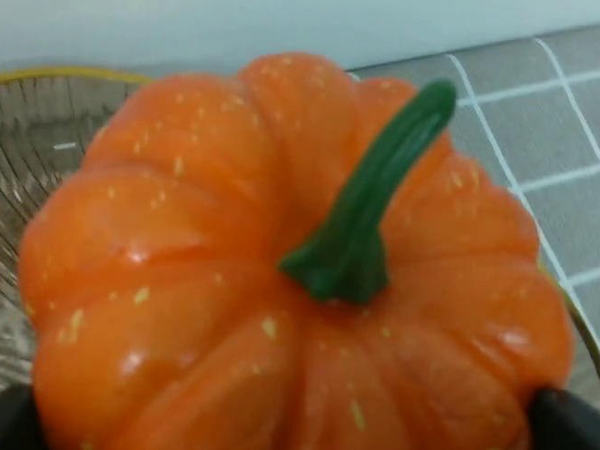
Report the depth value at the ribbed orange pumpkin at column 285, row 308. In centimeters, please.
9.9
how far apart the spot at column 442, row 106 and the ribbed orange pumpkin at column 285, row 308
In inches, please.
1.3
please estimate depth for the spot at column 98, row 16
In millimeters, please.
237
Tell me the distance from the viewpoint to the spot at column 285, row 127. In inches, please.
4.5
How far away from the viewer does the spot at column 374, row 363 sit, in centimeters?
9.9
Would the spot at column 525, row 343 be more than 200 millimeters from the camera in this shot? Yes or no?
No.
